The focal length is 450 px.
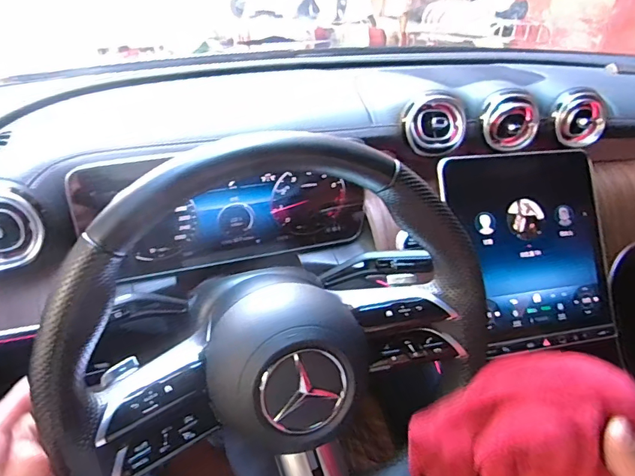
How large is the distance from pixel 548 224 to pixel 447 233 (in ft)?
1.16

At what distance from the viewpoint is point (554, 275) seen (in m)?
0.64

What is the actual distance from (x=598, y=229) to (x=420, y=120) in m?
0.32

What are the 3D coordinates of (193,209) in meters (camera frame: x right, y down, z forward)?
(-0.144, -0.033, 0.524)

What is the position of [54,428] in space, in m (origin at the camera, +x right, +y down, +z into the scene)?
(-0.176, 0.128, 0.296)

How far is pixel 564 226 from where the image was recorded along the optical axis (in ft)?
2.13

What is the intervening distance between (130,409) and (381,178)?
0.26m

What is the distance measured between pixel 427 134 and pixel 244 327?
39.2cm

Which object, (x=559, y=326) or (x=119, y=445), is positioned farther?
(x=559, y=326)

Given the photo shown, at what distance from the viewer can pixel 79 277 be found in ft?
0.95

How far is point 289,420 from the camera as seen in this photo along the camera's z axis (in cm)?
34.9

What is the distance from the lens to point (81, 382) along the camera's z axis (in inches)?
12.39

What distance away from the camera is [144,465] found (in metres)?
0.33

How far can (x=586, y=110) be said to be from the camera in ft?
2.25

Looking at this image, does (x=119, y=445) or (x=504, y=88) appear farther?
(x=504, y=88)

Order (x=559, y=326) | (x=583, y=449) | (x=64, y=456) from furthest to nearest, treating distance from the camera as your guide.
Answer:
(x=559, y=326) > (x=64, y=456) > (x=583, y=449)

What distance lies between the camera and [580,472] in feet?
0.82

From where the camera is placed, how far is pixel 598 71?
3.036ft

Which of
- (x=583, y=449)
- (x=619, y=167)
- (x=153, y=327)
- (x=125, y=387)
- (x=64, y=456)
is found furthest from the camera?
(x=619, y=167)

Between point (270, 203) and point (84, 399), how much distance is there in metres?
0.31

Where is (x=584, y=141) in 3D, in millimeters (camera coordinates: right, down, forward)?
(405, -146, 687)

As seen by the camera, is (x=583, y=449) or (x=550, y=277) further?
(x=550, y=277)

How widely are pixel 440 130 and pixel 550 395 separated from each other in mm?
431
